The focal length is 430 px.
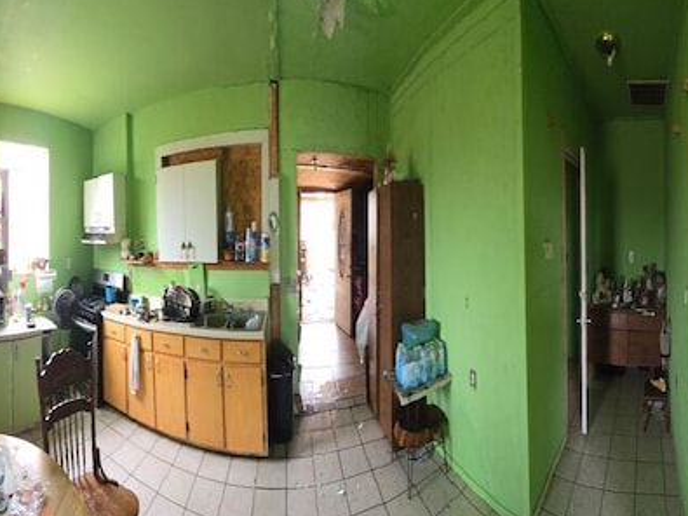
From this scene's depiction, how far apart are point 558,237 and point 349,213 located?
255 cm

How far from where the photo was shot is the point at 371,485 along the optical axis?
1.35 metres

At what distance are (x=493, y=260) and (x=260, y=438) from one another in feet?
4.60

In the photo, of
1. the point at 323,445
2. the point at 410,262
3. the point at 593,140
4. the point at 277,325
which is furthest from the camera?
the point at 593,140

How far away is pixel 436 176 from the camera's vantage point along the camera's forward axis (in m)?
2.10

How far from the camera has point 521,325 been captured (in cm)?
162

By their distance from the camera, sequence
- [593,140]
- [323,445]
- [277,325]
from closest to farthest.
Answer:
[323,445] < [277,325] < [593,140]

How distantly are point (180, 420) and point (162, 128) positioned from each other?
199cm

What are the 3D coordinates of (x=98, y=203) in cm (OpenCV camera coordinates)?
(-192, -43, 307)

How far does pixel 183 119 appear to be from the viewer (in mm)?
2836

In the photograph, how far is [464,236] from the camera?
6.31 feet

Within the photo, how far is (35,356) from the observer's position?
243 centimetres

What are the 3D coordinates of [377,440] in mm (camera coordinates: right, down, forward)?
(120, 750, 1725)

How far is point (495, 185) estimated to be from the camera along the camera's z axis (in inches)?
68.0

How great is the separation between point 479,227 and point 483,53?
639mm

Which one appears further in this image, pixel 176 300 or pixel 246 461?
pixel 176 300

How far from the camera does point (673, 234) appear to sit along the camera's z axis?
9.80ft

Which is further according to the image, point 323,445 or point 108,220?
point 108,220

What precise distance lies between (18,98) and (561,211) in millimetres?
3433

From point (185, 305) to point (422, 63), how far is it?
6.00ft

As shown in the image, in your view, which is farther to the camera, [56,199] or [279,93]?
[56,199]

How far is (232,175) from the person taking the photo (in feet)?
9.07

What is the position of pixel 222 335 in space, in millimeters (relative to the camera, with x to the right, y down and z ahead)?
(-697, 440, 2273)
